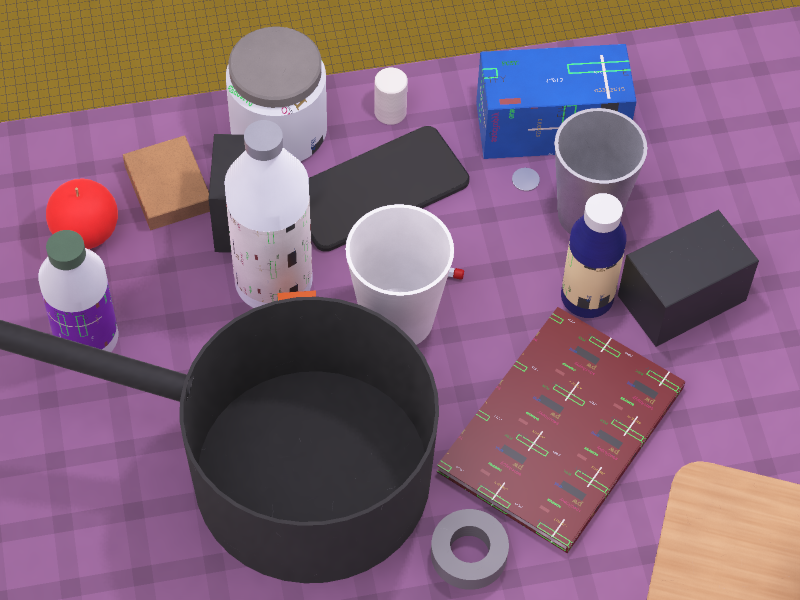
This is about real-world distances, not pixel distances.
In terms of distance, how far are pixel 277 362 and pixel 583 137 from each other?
0.332m

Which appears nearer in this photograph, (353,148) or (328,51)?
(353,148)

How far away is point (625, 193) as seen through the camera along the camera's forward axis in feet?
5.466

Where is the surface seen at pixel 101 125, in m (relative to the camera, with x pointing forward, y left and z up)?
(1.784, 0.272, 0.159)

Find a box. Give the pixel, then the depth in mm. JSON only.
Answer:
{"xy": [546, 94], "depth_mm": 1717}

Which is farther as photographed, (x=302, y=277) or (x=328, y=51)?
(x=328, y=51)

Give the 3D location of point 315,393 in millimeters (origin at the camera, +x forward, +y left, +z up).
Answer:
(1639, 71, -78)

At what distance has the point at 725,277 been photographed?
64.28 inches

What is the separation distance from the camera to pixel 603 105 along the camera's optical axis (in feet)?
5.633

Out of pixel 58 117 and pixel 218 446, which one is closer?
pixel 218 446

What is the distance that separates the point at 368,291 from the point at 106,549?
11.60 inches

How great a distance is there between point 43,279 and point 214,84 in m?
1.320

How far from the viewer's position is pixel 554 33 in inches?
114.93

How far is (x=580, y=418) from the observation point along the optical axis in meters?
1.622

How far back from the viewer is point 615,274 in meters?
1.639

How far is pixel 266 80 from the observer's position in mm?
1688

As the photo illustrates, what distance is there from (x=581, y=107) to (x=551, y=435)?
30.1 cm

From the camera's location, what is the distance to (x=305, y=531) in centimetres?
146.4
